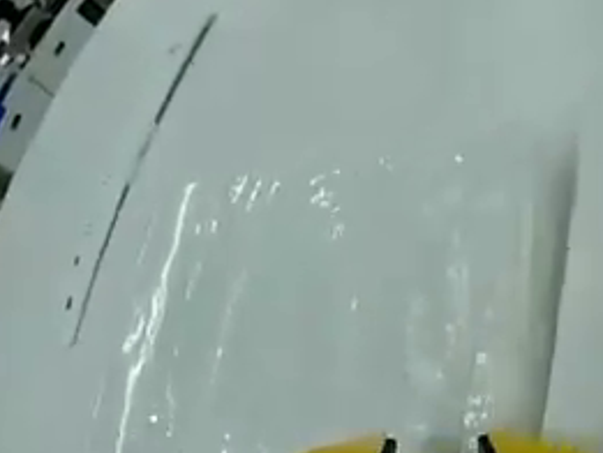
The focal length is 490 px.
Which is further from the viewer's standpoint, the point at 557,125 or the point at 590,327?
the point at 557,125

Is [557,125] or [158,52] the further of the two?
[158,52]

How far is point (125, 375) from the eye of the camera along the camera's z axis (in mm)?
265

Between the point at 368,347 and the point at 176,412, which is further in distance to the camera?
the point at 176,412

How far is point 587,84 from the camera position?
0.482ft

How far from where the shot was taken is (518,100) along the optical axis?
0.541 feet

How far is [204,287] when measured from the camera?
9.59 inches

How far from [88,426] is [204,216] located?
15.8 cm

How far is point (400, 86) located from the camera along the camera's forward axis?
211mm

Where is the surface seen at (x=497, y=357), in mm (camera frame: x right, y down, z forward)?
(56, 39, 132)

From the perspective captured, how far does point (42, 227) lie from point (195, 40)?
0.282 m

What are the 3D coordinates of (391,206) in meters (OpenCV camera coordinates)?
(0.034, -0.007, 0.184)

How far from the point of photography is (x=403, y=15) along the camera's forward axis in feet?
0.770

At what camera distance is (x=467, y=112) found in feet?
0.586

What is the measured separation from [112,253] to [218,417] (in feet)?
0.603

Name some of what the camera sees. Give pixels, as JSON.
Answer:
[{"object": "clear resealable bag", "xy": [345, 280]}]

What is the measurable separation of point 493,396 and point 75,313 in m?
0.323

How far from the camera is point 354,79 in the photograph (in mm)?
235
